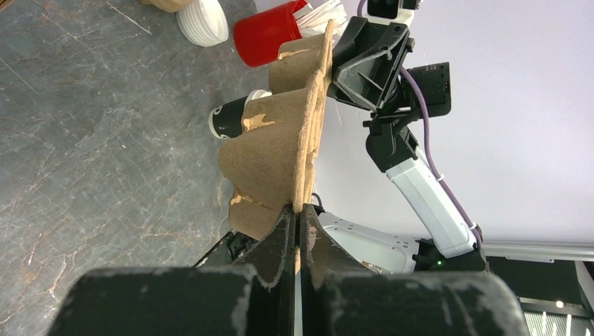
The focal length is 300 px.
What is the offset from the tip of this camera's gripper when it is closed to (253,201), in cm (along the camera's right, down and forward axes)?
(-2.6, 0.0, 2.4)

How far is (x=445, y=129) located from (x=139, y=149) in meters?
0.662

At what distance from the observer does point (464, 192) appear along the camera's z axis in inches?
30.96

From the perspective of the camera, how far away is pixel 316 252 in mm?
84

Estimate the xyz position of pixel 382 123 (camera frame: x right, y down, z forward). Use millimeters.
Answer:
(114, -65, 431)

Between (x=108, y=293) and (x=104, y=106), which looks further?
(x=104, y=106)

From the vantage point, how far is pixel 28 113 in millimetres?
326

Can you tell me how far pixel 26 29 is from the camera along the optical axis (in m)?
0.331

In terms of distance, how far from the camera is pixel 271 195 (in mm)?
158

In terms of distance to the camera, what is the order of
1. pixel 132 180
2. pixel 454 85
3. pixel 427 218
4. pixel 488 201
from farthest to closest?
pixel 488 201 → pixel 454 85 → pixel 427 218 → pixel 132 180

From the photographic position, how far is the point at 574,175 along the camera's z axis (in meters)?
0.678

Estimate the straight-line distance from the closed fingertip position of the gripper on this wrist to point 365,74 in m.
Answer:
0.228

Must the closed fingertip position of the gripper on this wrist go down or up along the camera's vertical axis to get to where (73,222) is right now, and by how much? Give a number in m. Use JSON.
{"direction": "down", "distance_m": 0.045}

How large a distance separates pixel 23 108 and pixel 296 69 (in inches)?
12.42

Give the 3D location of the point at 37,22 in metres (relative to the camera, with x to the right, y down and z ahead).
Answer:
(-0.299, -0.166, 0.339)

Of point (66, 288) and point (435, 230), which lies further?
point (435, 230)

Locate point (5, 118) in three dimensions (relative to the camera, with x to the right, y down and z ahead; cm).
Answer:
(-30.5, -5.2, 31.0)

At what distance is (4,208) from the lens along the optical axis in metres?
0.305

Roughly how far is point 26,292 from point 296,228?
0.365m

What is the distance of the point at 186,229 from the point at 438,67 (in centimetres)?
45.4

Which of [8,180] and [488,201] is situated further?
[488,201]

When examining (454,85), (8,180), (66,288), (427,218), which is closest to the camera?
(8,180)

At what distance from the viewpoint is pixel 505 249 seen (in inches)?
31.09

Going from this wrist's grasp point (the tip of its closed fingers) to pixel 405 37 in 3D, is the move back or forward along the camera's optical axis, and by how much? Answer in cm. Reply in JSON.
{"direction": "forward", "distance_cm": 19.2}

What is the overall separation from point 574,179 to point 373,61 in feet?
2.158

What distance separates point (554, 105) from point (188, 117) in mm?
743

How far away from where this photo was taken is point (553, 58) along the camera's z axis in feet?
1.984
